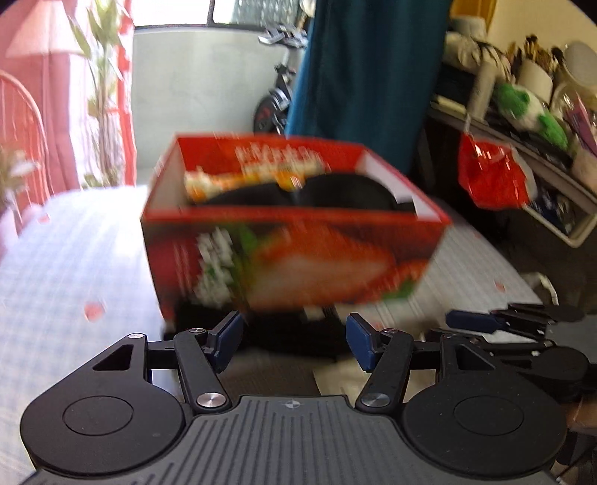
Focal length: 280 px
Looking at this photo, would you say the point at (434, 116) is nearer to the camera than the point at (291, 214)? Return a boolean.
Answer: False
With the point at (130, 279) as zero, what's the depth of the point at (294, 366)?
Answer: About -7.1 cm
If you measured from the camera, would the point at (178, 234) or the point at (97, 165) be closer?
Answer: The point at (178, 234)
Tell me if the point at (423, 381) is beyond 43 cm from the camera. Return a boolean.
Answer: False
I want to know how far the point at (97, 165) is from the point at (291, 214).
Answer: About 72.6 cm
